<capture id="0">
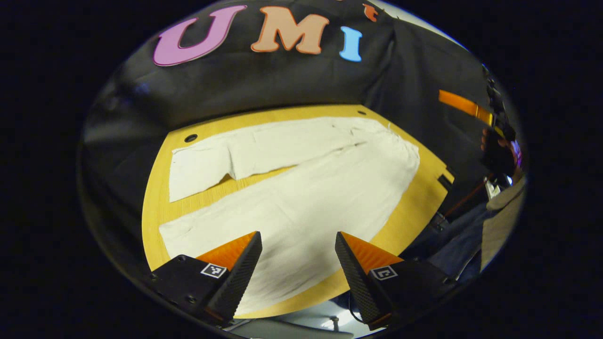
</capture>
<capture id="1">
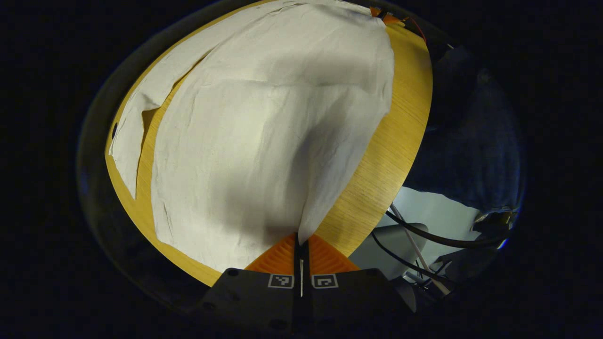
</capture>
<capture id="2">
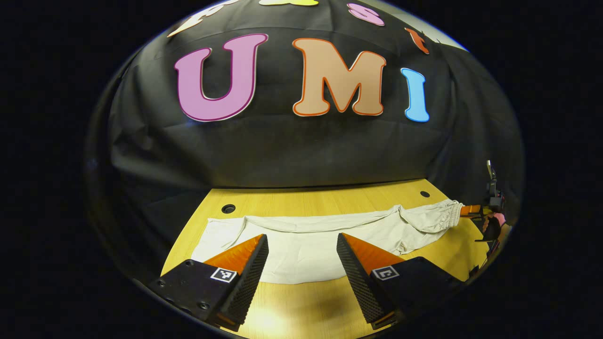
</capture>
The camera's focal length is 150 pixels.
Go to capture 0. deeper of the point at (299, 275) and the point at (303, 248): point at (303, 248)
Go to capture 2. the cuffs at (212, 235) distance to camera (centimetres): 35.5
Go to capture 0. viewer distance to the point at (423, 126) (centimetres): 55.4
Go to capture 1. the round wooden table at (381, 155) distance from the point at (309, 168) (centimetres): 7.6
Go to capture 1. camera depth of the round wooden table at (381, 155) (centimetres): 13.6
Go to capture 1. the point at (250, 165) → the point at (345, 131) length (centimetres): 9.3
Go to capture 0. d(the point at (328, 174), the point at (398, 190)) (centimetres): 19.7
